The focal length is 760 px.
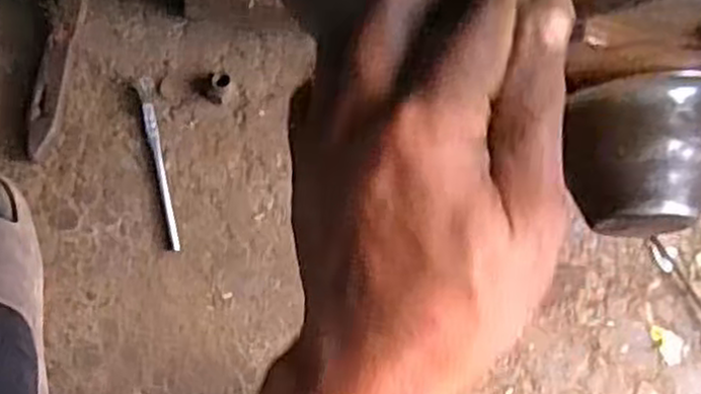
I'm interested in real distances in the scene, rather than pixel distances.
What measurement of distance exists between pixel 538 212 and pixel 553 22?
58 millimetres

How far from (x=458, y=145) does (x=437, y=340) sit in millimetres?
58

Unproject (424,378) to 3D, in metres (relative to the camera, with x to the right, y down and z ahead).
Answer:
(0.021, 0.056, 0.243)

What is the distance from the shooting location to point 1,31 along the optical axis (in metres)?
0.692

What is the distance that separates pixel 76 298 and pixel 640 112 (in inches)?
20.15

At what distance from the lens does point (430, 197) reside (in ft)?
0.753

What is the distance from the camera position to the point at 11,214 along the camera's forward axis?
628 mm

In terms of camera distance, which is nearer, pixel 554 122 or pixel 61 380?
pixel 554 122

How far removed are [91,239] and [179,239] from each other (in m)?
0.082

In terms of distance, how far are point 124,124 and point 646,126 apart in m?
0.513

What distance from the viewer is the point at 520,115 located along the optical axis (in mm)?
249

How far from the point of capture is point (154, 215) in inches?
26.83

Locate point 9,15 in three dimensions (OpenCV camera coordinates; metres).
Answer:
(-0.323, -0.177, 0.693)

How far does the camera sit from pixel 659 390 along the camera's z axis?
0.715 metres

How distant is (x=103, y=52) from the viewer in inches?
27.77

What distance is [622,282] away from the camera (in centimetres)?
74.1

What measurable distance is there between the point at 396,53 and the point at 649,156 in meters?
0.093

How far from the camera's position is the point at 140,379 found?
2.132ft

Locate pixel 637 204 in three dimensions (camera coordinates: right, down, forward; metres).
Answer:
(0.092, 0.004, 0.290)
